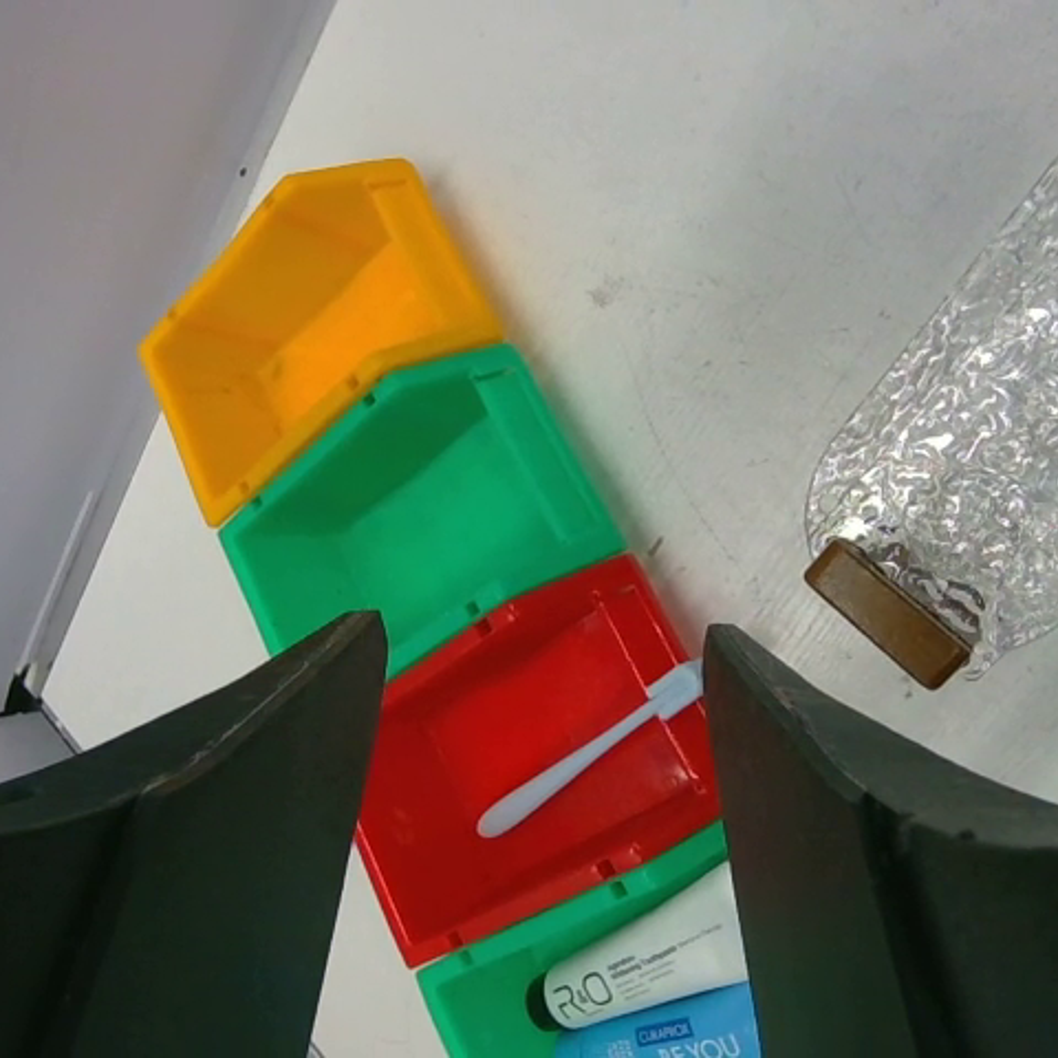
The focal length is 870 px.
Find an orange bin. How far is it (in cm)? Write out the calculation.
Pixel: (340, 287)
Endpoints: (163, 410), (441, 227)
Size in pixels = sqrt((441 - 163)^2 + (410 - 227)^2) = 333 px
True size ≈ 18.2 cm
Depth = focal length * true size / size in pixels = 870 * 18.2 / 333 = 47.5 cm
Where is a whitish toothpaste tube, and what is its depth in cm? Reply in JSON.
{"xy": [684, 948], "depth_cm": 37.2}
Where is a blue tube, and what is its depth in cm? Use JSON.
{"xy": [713, 1023], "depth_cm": 36.9}
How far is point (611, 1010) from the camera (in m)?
0.397
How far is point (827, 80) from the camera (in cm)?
38.2
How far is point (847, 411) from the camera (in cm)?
38.0
